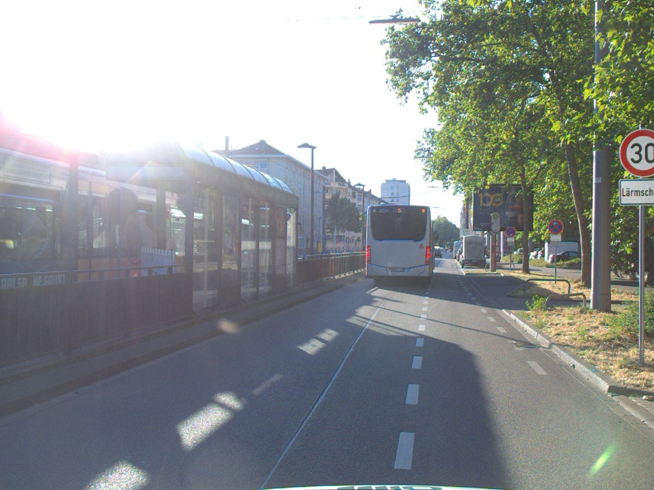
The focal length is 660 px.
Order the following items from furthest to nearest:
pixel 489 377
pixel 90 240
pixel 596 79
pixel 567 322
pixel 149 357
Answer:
pixel 90 240
pixel 567 322
pixel 596 79
pixel 149 357
pixel 489 377

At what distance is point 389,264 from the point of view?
82.0ft

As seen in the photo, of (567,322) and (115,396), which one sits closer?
(115,396)

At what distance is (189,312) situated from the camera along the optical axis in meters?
11.3

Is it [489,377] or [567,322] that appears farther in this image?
[567,322]

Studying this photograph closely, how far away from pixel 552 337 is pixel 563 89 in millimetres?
13421

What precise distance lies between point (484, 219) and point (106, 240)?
3115 centimetres

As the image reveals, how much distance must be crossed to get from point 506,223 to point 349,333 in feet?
103

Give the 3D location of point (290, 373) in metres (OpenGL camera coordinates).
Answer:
(-0.43, -1.46, -7.88)

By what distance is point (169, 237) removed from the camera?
1698cm

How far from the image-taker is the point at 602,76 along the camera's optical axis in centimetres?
1042

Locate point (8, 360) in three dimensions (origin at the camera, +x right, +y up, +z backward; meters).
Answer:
(-3.11, -1.08, -6.60)

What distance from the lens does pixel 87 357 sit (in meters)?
7.74

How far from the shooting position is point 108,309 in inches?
338

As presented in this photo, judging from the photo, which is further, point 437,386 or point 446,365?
point 446,365

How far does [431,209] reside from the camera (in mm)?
25017

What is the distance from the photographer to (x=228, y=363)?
8502mm

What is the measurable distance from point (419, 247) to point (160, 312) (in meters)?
15.9

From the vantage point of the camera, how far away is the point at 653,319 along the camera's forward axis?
10.3 meters

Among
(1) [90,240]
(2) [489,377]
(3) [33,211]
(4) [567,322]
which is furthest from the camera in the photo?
(1) [90,240]

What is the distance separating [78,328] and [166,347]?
4.67 feet

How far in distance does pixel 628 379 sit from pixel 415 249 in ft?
57.7

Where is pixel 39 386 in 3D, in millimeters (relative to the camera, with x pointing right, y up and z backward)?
(-2703, -1269, -6333)
